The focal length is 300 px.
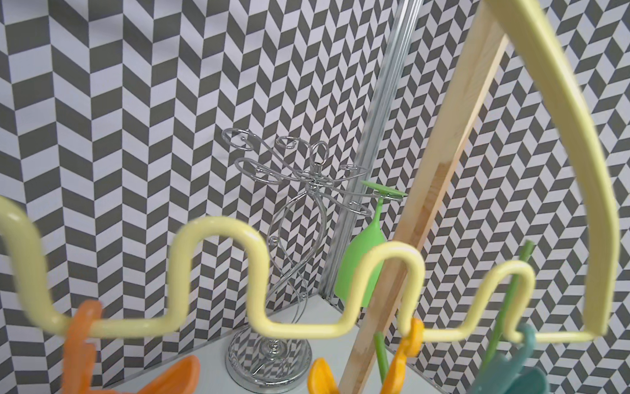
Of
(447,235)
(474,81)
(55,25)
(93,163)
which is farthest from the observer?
(447,235)

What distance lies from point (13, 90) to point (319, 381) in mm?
332

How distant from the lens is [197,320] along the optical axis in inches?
20.24

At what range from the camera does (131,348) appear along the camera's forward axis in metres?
0.448

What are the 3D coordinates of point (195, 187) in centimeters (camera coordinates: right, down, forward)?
(-15.1, -0.7, 43.2)

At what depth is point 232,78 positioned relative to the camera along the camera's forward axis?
40.9 centimetres

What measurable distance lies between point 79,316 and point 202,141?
0.327m

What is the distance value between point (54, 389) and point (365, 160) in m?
0.565

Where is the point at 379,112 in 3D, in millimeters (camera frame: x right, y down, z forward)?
(131, -148, 596)

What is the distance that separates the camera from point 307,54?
46.4 centimetres

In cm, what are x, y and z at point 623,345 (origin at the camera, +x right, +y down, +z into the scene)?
(49.5, 21.9, 38.9)

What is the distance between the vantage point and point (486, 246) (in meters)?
0.510

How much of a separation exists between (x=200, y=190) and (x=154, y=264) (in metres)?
0.109

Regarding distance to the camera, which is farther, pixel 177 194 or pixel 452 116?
pixel 177 194

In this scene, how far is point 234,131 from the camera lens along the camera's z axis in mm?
424

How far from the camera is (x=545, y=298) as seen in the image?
1.496 feet

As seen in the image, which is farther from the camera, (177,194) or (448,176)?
(177,194)

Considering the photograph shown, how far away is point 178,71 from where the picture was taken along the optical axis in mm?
368

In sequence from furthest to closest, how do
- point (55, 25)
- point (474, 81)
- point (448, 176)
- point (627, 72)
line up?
point (627, 72)
point (55, 25)
point (448, 176)
point (474, 81)

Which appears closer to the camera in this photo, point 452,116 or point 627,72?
point 452,116

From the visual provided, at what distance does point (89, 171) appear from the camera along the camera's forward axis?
0.350m

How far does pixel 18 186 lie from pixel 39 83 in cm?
8.8

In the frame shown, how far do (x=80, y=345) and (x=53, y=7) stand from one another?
0.289 m
